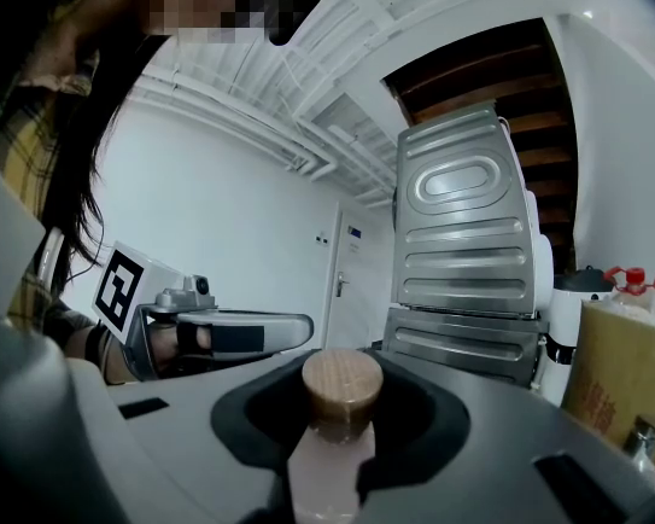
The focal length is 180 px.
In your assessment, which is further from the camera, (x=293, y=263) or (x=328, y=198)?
(x=328, y=198)

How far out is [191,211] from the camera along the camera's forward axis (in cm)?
141.2

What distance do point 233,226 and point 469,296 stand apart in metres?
1.837

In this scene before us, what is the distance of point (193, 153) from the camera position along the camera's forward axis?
138.7cm

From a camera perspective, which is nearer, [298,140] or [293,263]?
[298,140]

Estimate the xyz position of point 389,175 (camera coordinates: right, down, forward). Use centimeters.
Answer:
(71.3, -102.9, 194.8)

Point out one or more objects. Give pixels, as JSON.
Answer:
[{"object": "bottle", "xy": [326, 469]}]

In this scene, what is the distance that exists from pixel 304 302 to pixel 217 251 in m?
1.059

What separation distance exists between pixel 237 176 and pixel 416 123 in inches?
67.16

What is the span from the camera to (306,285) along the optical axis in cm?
209.9

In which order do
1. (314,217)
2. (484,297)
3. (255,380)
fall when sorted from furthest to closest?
(314,217), (484,297), (255,380)

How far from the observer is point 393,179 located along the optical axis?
78.74 inches

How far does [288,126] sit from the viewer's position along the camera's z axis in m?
1.524

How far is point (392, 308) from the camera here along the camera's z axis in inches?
25.24

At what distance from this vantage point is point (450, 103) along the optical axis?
0.908m

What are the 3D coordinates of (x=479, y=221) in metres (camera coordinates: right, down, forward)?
(0.468, -0.127, 0.444)

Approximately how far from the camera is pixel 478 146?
454 mm

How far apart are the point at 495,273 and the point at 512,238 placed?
0.115m
